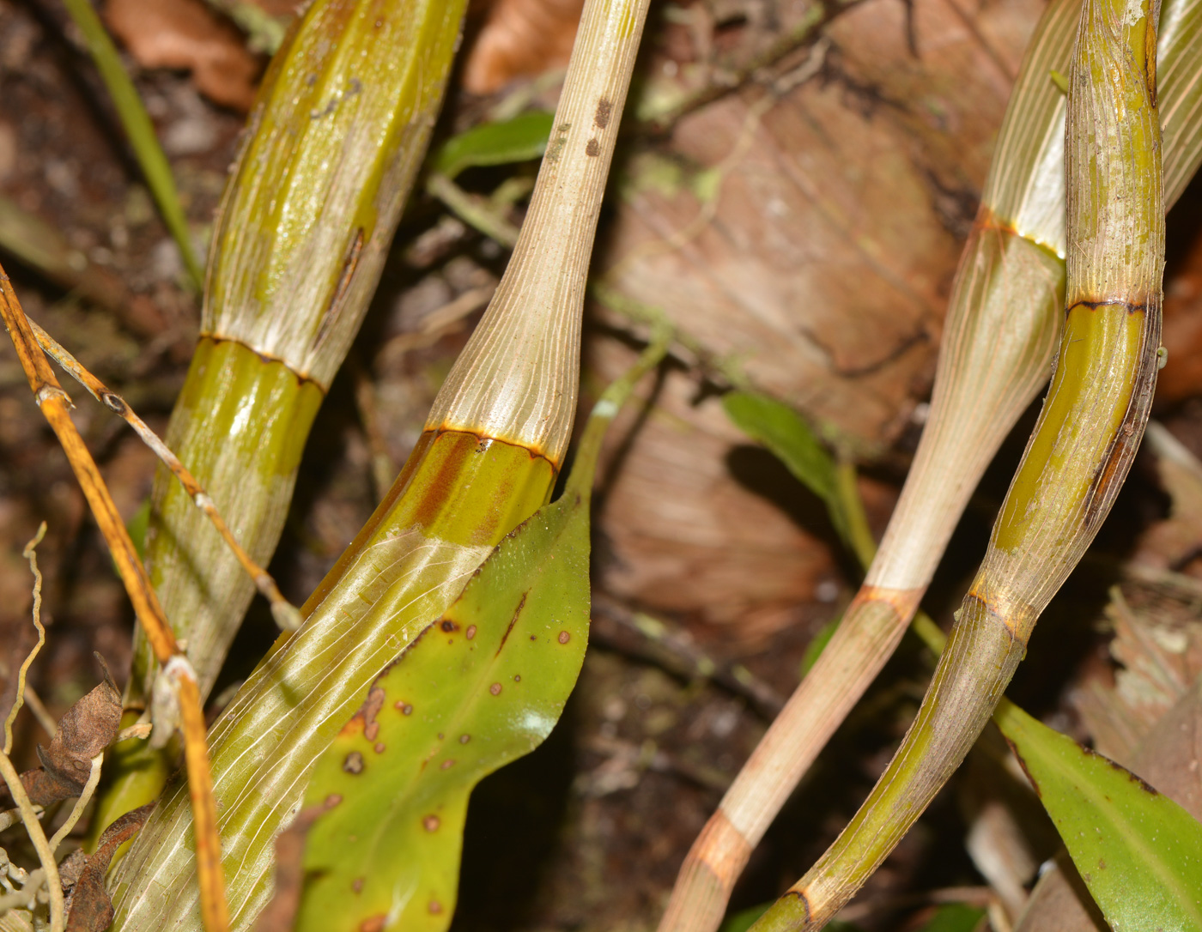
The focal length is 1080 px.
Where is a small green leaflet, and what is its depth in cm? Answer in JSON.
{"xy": [804, 462], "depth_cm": 13.3}
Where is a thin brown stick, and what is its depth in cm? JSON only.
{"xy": [177, 469], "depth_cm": 9.1}
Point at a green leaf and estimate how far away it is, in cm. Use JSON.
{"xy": [495, 143], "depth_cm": 13.0}
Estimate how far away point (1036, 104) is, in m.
0.10
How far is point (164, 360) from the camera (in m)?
0.16
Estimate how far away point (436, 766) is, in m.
0.09
